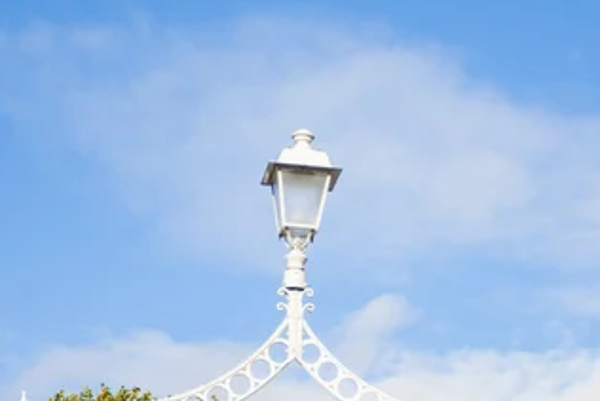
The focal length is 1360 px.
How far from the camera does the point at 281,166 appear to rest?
1269 centimetres

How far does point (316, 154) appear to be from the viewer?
1284cm

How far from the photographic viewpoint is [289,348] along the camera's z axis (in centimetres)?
1366

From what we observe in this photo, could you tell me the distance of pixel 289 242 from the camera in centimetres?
1302

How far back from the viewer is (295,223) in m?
12.9

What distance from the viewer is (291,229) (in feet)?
42.4

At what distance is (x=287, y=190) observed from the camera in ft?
42.1

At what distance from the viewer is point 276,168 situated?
12755mm

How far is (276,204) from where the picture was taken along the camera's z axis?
517 inches
